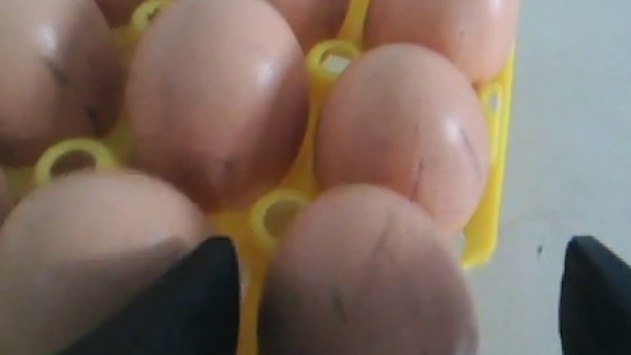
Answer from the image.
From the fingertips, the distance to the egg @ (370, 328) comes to 1.5cm.
